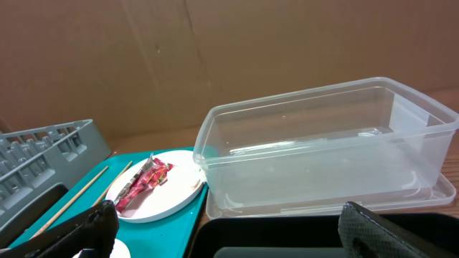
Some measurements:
| fingertip approach offset of the pale round plate at pixel 155,204 | 22.6 centimeters. |
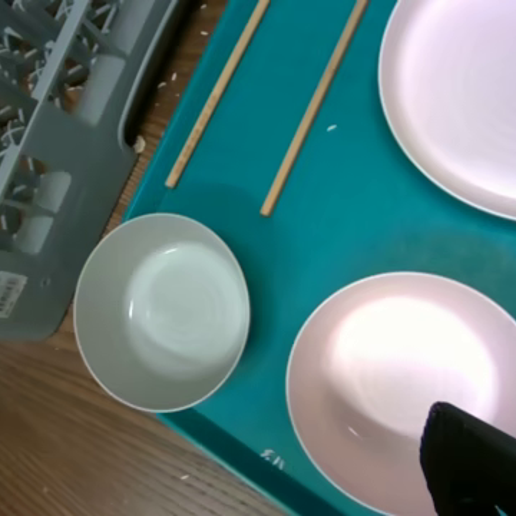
| fingertip approach offset of the pale round plate at pixel 407,344 | 14.6 centimeters. |
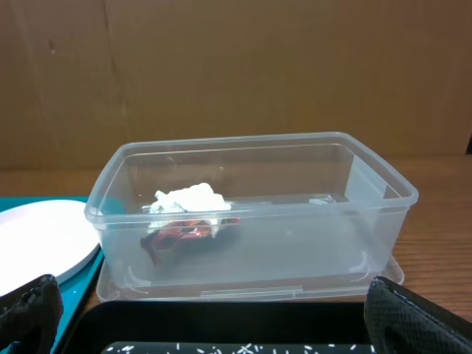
| fingertip approach offset of the pale round plate at pixel 35,241 | 26.4 centimeters. |
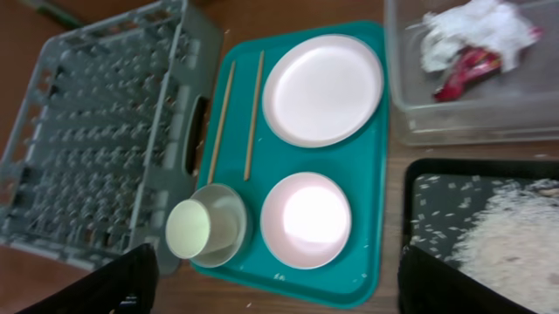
| fingertip approach offset of the pale round plate at pixel 325,82 | 38.2 centimeters. |
